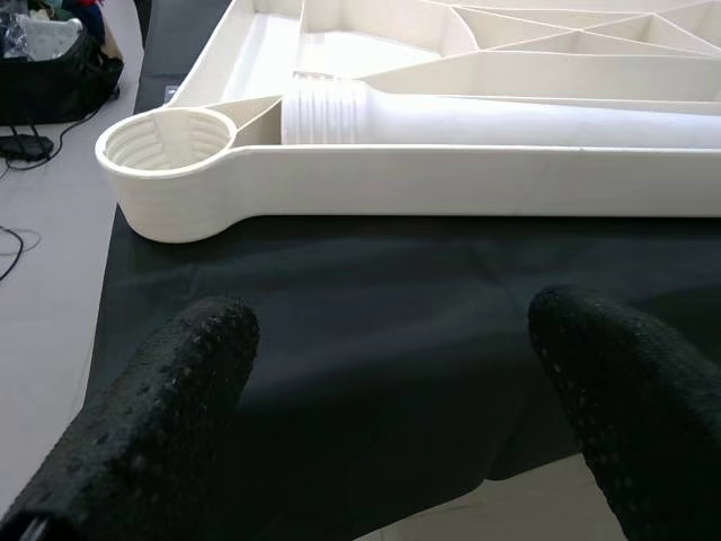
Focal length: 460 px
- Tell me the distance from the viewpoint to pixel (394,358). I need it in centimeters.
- 16.2 centimeters.
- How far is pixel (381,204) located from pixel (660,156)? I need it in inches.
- 4.9 inches.
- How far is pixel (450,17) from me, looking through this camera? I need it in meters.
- 0.351 meters.
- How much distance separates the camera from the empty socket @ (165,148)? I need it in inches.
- 7.6 inches.
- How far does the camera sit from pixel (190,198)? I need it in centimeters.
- 18.3 centimeters.
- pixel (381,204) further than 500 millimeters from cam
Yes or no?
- No.
